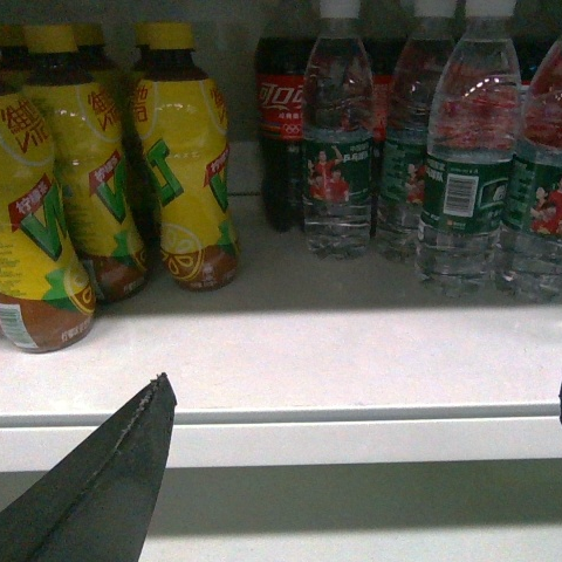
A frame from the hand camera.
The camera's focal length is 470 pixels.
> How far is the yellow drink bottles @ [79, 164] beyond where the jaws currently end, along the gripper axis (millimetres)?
248 mm more.
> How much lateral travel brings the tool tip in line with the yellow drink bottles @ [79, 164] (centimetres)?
Looks like 17.6 cm left.
